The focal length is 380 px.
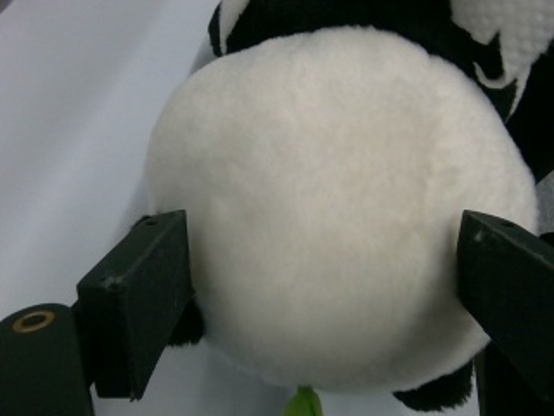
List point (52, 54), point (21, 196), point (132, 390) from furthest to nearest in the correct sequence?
1. point (52, 54)
2. point (21, 196)
3. point (132, 390)

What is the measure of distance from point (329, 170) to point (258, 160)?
1.6cm

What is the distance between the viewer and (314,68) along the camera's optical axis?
95 millimetres

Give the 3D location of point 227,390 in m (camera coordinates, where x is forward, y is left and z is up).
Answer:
(0.163, 0.021, -0.079)

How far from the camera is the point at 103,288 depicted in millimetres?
61

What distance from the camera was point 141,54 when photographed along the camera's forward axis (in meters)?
0.247

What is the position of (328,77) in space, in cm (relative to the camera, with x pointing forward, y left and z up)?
(9.0, -1.2, 3.1)

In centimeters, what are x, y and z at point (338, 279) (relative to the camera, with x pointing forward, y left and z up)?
(7.9, -1.3, -1.5)

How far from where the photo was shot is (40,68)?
0.227m

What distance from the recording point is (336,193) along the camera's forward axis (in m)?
0.080

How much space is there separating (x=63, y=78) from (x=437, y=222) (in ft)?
0.758

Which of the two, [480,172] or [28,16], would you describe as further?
[28,16]

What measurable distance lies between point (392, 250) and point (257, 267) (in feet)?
0.096

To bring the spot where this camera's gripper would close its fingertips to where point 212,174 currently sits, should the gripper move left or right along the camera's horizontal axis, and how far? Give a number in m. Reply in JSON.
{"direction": "left", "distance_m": 0.028}

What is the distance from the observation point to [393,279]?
8.0cm

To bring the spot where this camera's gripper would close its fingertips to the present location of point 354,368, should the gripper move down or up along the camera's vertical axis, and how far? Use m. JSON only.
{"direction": "down", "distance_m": 0.028}

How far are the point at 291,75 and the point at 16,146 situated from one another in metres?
0.176

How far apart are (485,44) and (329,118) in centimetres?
8.4

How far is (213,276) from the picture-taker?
0.087 meters

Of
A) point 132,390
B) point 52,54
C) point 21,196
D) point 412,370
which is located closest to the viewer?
point 132,390

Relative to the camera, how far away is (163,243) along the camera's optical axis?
0.076 m

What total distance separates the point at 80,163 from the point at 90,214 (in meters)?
0.031

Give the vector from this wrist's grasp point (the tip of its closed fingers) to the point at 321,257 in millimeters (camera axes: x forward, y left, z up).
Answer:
(-34, 4, -3)

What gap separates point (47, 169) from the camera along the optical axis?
0.197 m

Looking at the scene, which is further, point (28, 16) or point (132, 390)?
point (28, 16)

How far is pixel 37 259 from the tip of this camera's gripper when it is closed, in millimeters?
138

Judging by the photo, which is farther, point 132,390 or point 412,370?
point 412,370
